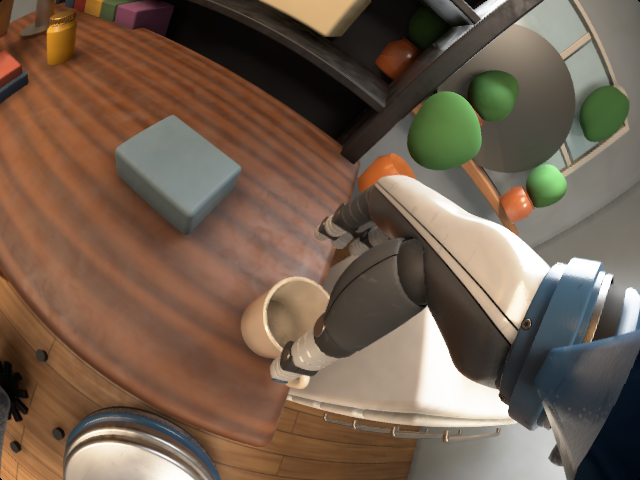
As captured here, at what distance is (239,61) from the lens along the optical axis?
0.699 meters

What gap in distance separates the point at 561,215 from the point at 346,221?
1.743 metres

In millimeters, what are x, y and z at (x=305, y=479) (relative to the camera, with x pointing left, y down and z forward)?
(70, 1154, 744)

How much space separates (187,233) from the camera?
11.41 inches

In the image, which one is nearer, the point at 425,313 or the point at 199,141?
the point at 199,141

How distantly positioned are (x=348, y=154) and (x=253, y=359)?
0.520m

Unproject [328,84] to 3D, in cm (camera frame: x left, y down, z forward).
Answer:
(-3.0, -54.0, 71.4)

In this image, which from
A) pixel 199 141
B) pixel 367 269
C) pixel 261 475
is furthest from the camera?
pixel 261 475

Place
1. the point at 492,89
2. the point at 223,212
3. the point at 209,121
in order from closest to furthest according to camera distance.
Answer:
the point at 223,212 < the point at 209,121 < the point at 492,89

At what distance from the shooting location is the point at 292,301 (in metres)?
0.315

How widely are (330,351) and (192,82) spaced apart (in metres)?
0.607

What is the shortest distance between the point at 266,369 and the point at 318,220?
10.94 inches

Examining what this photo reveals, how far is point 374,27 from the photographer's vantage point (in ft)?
1.709

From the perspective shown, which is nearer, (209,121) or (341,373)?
(209,121)

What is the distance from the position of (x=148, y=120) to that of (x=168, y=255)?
0.892 feet

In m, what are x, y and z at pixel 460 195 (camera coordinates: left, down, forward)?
(-0.813, -0.257, 1.210)

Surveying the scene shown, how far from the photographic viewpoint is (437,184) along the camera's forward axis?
1.214 m

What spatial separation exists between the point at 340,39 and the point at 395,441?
201.9 centimetres

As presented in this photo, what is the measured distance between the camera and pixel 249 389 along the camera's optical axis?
0.255 metres

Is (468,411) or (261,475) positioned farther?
(261,475)

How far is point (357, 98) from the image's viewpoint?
727 millimetres

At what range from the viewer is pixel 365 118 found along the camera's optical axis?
60.8 centimetres

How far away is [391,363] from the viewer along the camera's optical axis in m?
0.421
